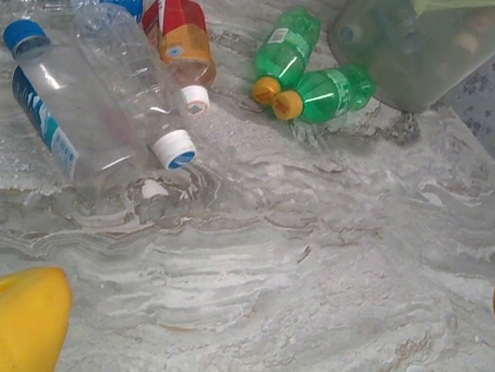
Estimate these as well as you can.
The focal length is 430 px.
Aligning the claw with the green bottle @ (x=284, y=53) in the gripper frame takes 0.006 m right and 0.060 m down.
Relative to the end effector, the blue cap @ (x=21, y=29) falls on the left.
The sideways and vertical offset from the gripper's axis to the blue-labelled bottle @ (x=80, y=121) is 0.141 m left and 0.052 m down.
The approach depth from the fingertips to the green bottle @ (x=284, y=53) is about 0.413 m.
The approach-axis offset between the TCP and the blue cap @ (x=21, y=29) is 0.271 m.
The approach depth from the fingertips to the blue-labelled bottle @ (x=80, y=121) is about 0.203 m.
